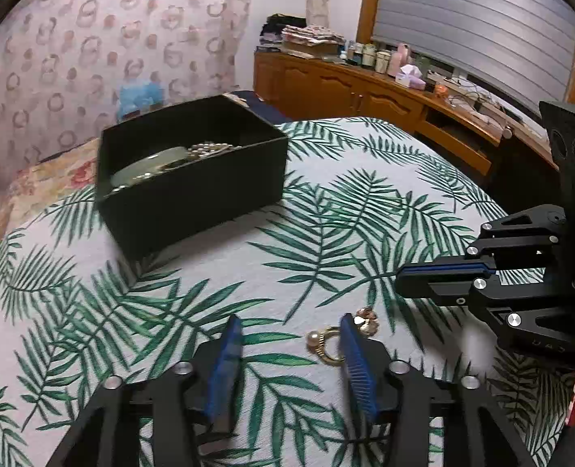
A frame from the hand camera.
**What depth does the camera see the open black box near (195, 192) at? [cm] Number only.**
14

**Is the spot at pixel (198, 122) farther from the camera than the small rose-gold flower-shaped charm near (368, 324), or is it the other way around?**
spot at pixel (198, 122)

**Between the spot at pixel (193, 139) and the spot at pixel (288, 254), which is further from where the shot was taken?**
spot at pixel (193, 139)

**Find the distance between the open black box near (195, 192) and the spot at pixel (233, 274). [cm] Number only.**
6

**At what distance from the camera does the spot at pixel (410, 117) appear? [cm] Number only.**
103

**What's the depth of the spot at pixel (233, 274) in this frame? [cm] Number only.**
15

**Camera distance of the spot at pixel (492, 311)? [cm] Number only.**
8

